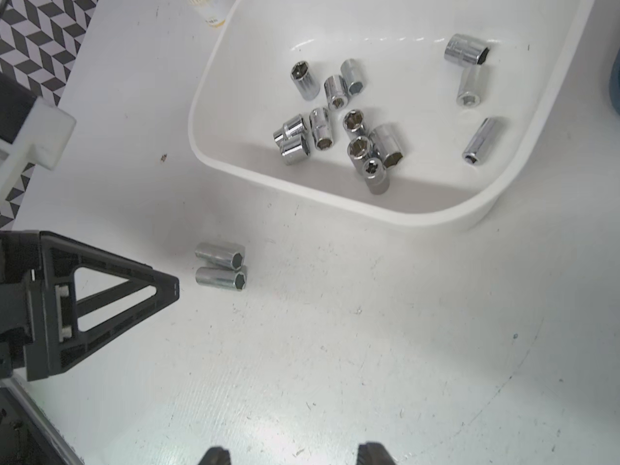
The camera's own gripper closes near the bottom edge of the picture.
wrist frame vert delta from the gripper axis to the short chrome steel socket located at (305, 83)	up by 9.2 cm
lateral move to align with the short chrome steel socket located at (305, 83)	right by 2.9 cm
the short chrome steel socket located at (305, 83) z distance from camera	27.4 cm
